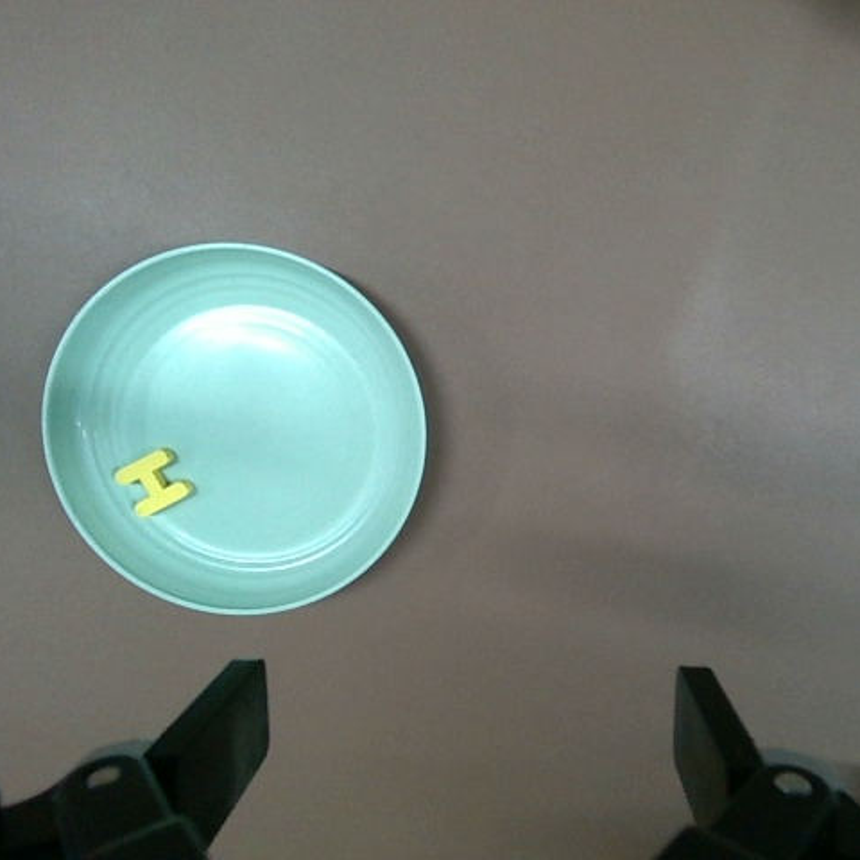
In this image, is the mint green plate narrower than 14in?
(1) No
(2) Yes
2

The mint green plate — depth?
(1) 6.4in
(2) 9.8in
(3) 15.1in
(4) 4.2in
3

